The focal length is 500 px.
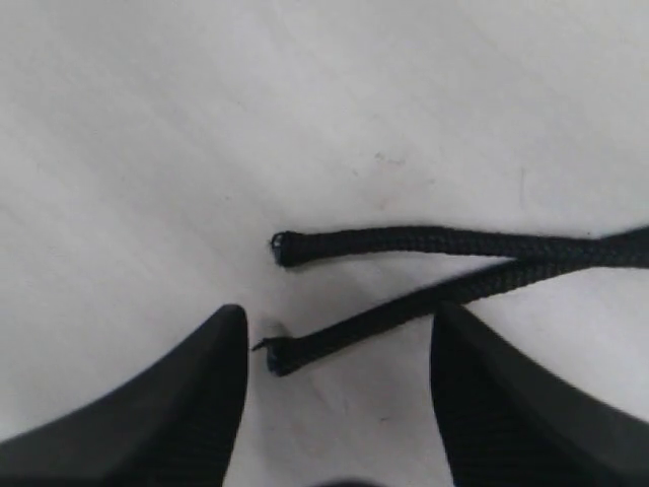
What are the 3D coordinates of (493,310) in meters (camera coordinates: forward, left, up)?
(0.133, -0.045, -0.023)

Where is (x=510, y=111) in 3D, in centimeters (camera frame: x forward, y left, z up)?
(13.4, -5.0, 3.0)

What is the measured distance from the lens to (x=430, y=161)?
136mm

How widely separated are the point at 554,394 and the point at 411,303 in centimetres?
5.7

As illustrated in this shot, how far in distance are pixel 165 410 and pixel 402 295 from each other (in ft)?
0.256

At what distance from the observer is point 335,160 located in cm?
13.9

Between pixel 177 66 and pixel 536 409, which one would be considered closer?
pixel 536 409

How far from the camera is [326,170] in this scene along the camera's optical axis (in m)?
0.139

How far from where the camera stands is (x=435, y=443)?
0.134m

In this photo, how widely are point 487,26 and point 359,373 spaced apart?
9.9 centimetres

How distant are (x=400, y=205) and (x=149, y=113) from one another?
76 mm

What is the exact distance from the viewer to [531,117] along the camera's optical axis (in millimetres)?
133

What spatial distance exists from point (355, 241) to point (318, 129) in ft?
0.109

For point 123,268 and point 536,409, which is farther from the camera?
point 123,268

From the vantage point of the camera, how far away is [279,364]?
0.136 metres

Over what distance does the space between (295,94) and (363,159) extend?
0.027 metres

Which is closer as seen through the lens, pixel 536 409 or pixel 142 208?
pixel 536 409

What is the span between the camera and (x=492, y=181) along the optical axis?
0.439ft

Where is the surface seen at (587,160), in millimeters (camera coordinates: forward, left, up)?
(131, -69, 16)

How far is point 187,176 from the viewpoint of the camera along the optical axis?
5.64 inches

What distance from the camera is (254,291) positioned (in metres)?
0.140
